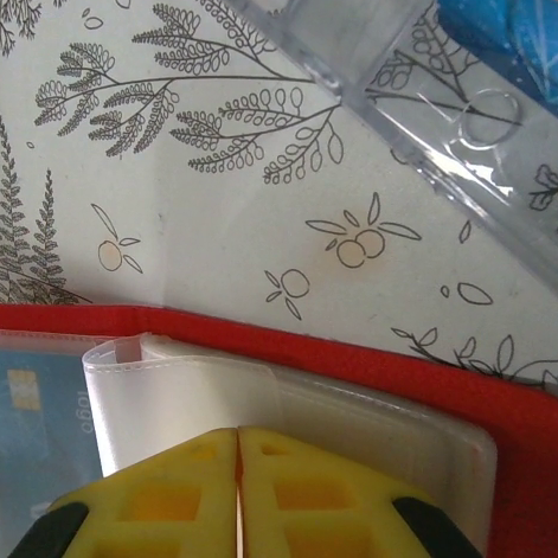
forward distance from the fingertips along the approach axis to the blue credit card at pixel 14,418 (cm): 2.6
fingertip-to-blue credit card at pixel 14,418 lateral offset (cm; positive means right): -5.9
